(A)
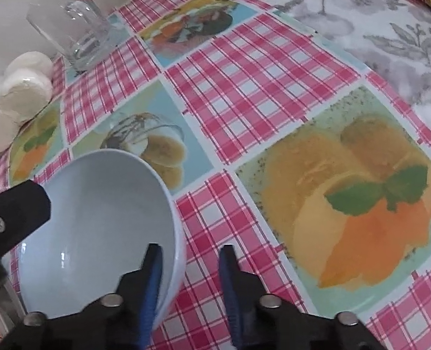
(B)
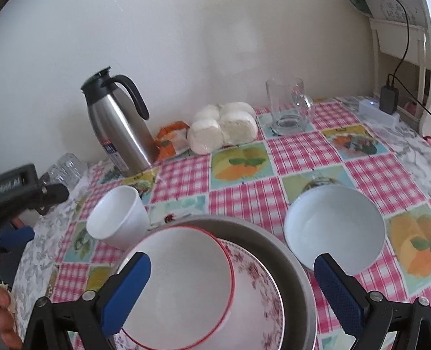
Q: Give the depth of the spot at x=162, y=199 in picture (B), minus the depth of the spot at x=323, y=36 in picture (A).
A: 0.177 metres.
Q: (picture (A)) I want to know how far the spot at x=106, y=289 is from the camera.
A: 0.133 metres.
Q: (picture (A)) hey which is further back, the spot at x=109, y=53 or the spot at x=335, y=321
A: The spot at x=109, y=53.
